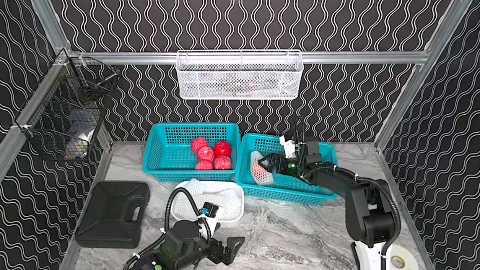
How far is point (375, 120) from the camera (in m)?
1.172
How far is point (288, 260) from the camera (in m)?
0.910
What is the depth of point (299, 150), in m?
0.899
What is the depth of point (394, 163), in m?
1.163
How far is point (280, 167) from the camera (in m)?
0.963
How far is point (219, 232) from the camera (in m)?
0.963
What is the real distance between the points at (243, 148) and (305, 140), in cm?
26.7
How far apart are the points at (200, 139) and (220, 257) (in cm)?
57.0
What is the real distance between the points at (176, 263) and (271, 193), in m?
0.476
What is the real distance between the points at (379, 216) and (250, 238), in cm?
43.5
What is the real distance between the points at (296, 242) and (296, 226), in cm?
5.6
